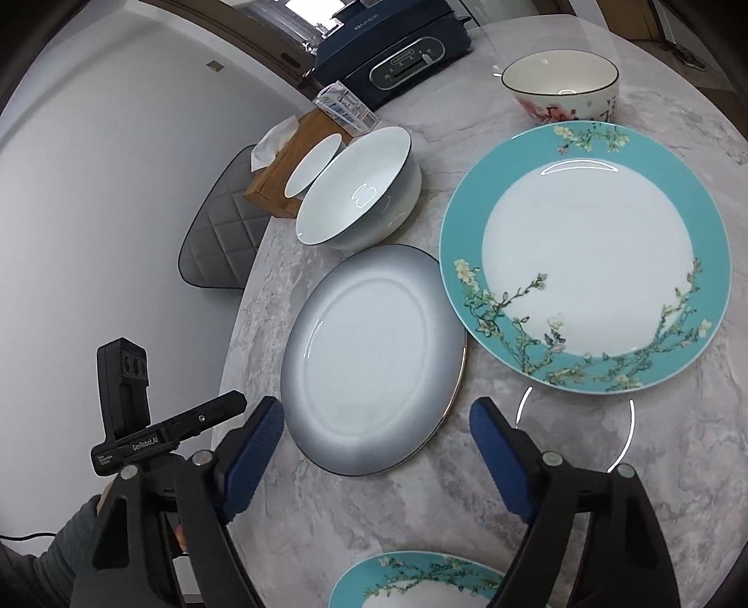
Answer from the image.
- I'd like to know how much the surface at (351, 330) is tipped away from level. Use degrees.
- 5 degrees.
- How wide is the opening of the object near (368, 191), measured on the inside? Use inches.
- 5.8 inches.
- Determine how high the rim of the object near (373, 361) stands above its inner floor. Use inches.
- 0.6 inches.
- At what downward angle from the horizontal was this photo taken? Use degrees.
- 42 degrees.
